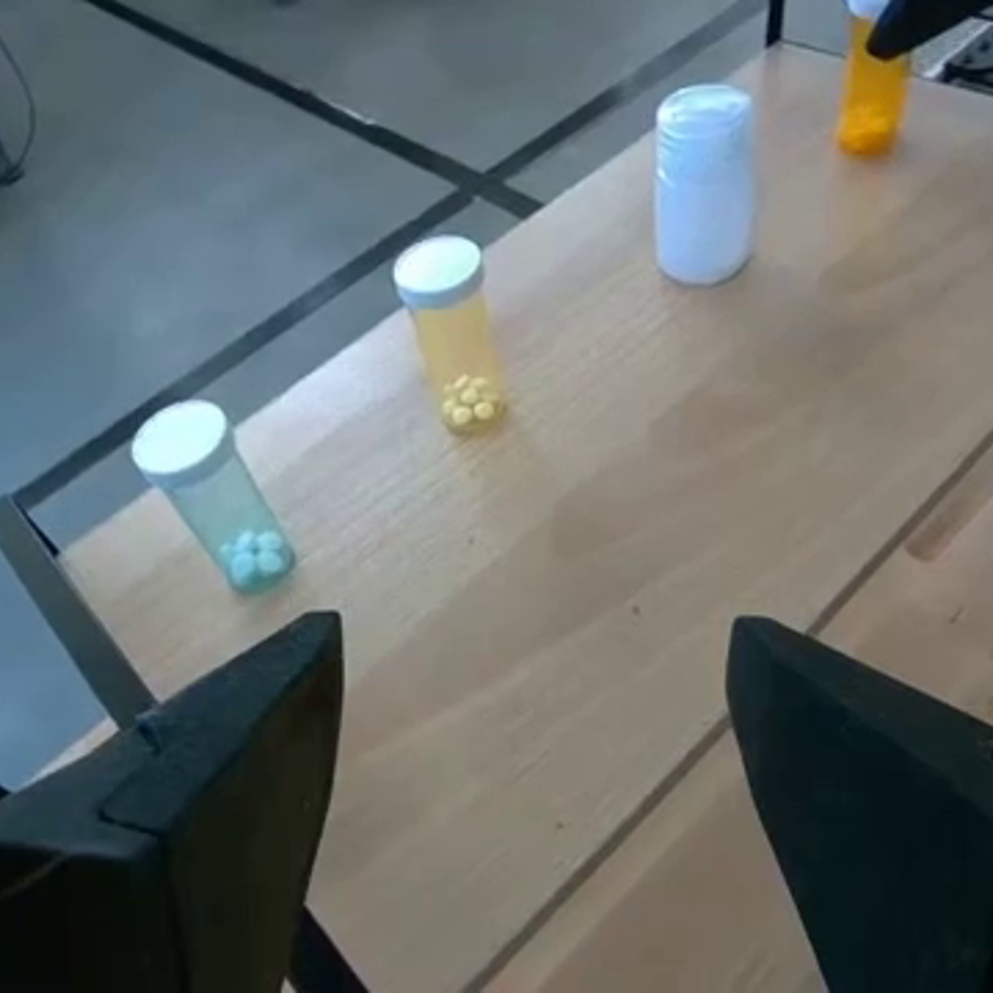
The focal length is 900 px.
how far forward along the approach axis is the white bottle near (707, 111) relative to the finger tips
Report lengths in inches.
8.6 in

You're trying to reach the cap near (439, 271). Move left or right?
left

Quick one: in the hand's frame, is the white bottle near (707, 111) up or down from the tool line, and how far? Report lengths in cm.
up 7.6 cm

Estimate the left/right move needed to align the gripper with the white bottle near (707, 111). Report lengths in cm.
right 6.6 cm

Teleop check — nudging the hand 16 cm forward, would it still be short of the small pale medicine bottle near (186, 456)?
no

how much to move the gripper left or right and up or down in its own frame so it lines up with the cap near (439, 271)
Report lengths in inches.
left 0.8 in / up 1.2 in

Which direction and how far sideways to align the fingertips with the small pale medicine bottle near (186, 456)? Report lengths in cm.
left 8.5 cm

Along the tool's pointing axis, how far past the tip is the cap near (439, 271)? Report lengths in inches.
6.7 in

